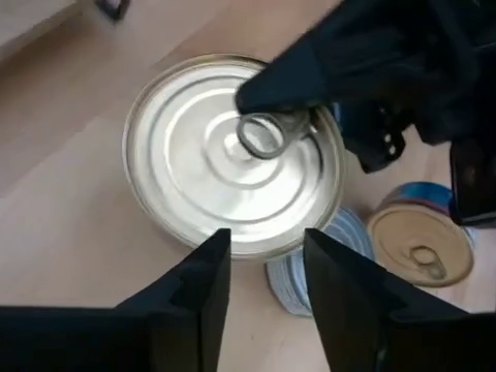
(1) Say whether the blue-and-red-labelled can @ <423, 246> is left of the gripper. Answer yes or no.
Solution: No.
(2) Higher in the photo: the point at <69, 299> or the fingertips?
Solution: The fingertips.
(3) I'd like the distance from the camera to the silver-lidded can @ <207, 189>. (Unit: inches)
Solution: 4.9 inches.
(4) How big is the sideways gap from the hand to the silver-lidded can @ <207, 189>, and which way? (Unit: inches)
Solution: 0.8 inches left.
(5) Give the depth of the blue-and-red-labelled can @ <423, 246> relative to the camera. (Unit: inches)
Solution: 10.9 inches.
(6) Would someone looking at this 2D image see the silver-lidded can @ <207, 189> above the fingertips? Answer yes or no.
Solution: Yes.
